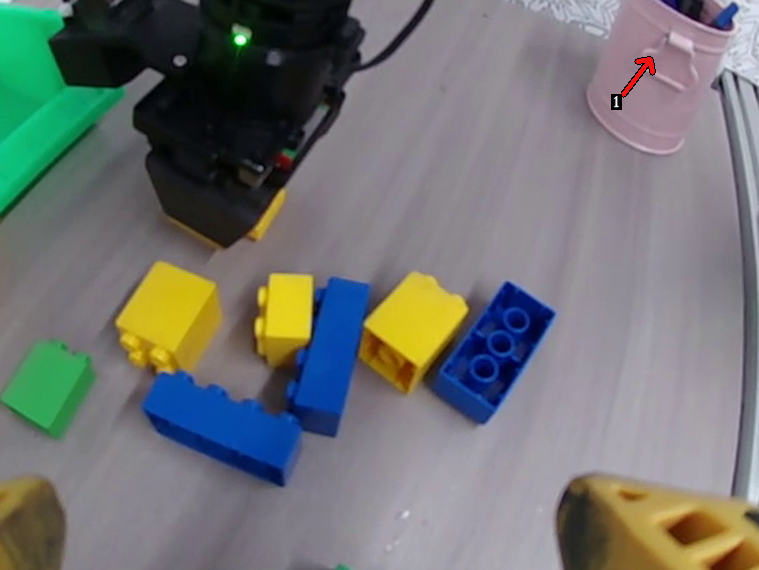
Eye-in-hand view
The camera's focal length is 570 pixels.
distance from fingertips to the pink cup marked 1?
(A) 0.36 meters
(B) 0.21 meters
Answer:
(A) 0.36 meters
